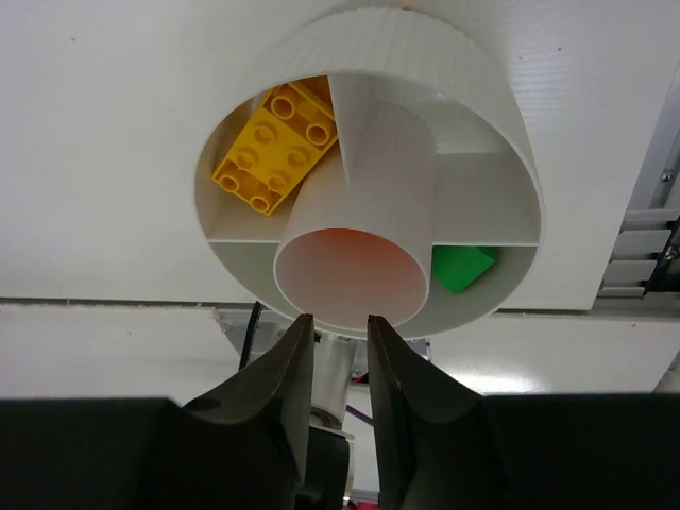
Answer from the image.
Depth estimate for pixel (51,43), please. I need it in m. Number only.

0.239

Judging from the image, how far is pixel (23,130) from pixel (387,208), in m? Number only.

0.287

How far does pixel (400,388) lie from the point of view of this shot, in m? Number only.

0.080

quick q: pixel (23,130) under 0.72 m from the cam?

yes

Depth estimate for pixel (13,371), please. I need it in m. Number only.

0.615

Which of the two, pixel (558,132) or pixel (387,208), is further from the camera?

pixel (558,132)

I need to know if pixel (440,47) is closer than 0.22 m to the camera.

yes

